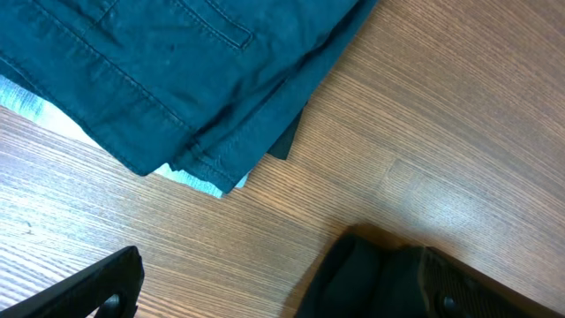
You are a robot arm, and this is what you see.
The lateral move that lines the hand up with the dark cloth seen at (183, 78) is 5.6 centimeters left.
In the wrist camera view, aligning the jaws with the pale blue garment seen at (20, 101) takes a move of 18.4 centimeters left and 2.2 centimeters up.
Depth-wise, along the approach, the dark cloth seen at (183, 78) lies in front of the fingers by 9.4 centimeters.
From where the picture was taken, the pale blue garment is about 19.9 centimeters away.
